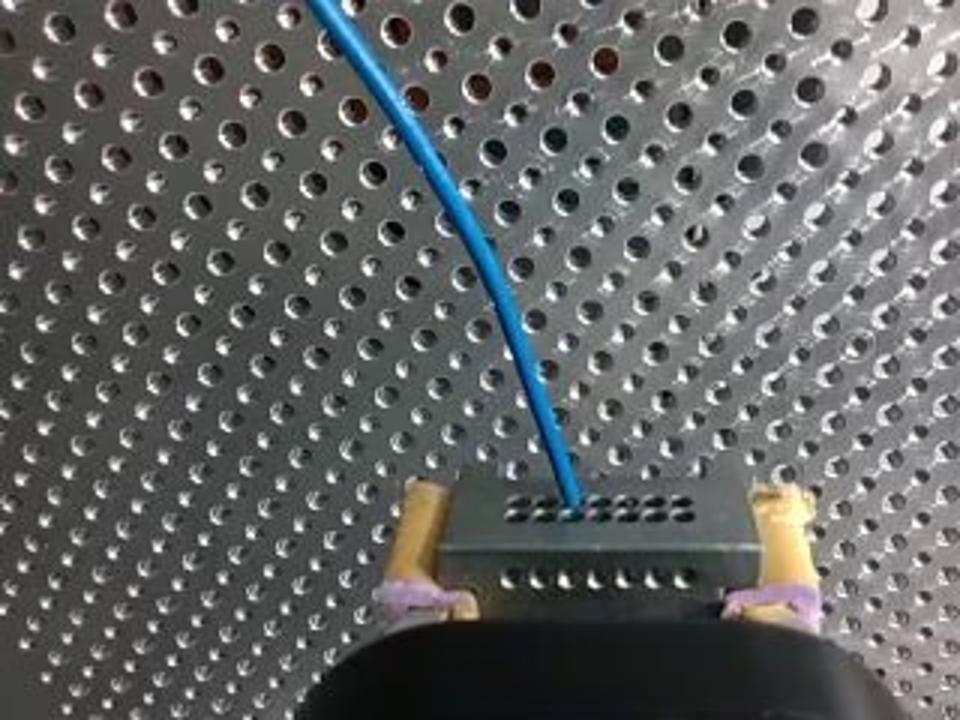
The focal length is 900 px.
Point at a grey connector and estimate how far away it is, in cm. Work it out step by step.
Location: (598, 532)
Edges: (439, 544), (760, 544)
Apparent size = 760 − 439 = 321 px
Physical size ≈ 4.0 cm
Distance = focal length × physical size / apparent size = 900 × 4.0 / 321 = 11.2 cm
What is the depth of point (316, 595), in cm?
37.8
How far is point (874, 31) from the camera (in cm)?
27.1
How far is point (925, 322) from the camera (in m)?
0.32
